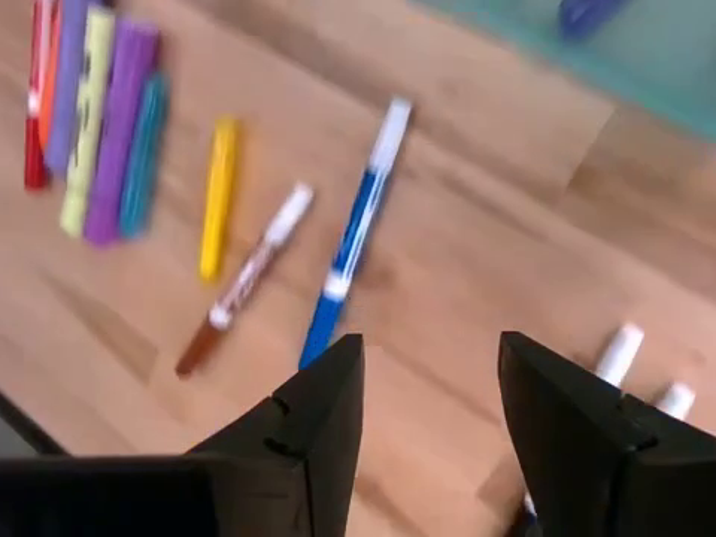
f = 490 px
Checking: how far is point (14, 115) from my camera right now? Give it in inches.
Roughly 11.9 inches.
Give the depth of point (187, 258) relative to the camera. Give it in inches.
The depth is 10.6 inches.
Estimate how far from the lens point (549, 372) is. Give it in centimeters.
It's 8.2 centimeters away.
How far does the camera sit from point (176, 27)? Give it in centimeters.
Looks like 23.8 centimeters.
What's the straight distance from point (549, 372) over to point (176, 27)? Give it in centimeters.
It comes to 23.8 centimeters.
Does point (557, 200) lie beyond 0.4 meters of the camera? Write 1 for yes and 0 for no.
0
